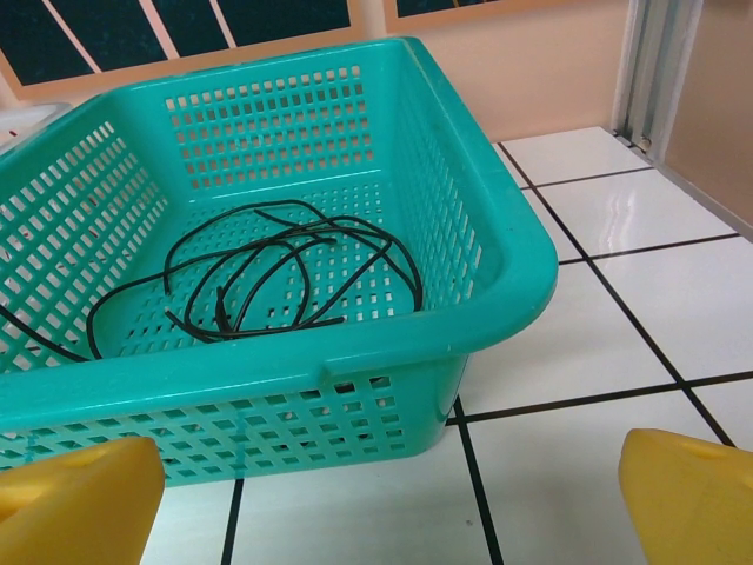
<question>After going 64 cm forward, am I still short of the teal basket @ 359,130? Yes or no?</question>
<answer>no</answer>
<question>In the wrist camera image, what side-to-side and up-down translation aligns the tool tip with the teal basket @ 359,130? Answer in a sentence.</question>
<answer>1.8 cm to the left and 1.6 cm up should do it.</answer>
